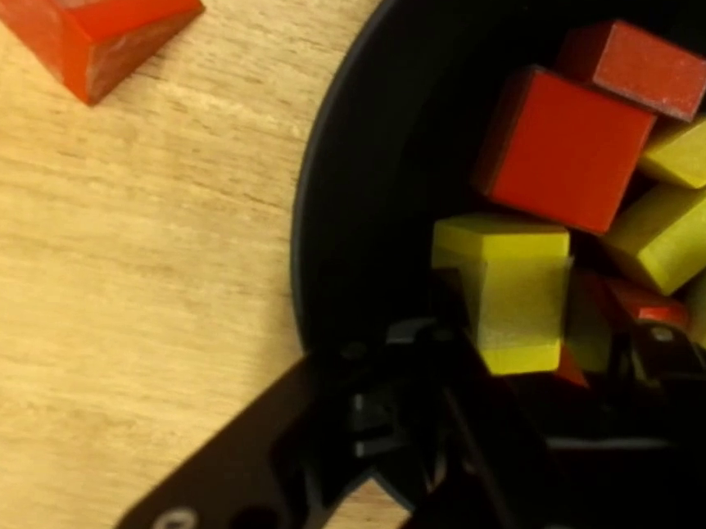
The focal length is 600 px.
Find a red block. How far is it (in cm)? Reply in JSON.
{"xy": [619, 58], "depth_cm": 15.0}
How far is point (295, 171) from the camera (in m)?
0.19
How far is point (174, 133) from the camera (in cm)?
18.2
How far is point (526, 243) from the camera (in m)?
0.16
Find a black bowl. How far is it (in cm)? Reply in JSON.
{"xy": [411, 81], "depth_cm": 15.7}
